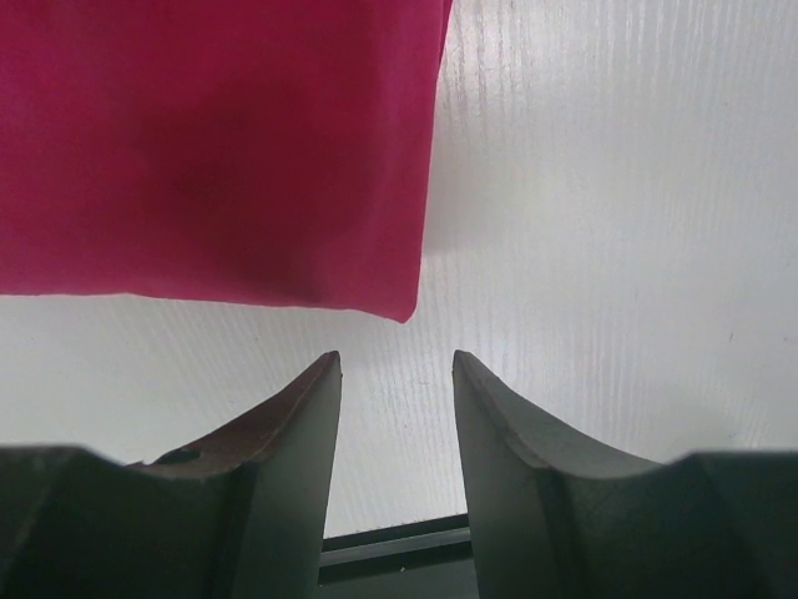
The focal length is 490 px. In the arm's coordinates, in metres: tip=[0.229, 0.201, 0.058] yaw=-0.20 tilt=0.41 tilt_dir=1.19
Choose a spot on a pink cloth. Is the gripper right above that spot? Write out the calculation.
Pink cloth: pixel (217, 150)
Going straight down, the gripper lands at: (391, 327)
Gap right in the picture ≈ -0.044 m
Gap up in the picture ≈ 0.063 m
Picture right, in the arm's axes = (cos(yaw), sin(yaw)) = (cos(-0.20), sin(-0.20)) = (0.980, -0.199)
Picture up, in the arm's axes = (-sin(yaw), cos(yaw)) = (0.199, 0.980)
Move = gap right * picture right + gap up * picture up = -0.044 * (0.980, -0.199) + 0.063 * (0.199, 0.980) = (-0.031, 0.070) m
Target = tip + move = (0.229, 0.201) + (-0.031, 0.070) = (0.198, 0.271) m
Length of the move = sqrt((-0.031)^2 + 0.070^2) = 0.077 m
Lined up (within 0.02 m)? 0.077 >= 0.02, so no
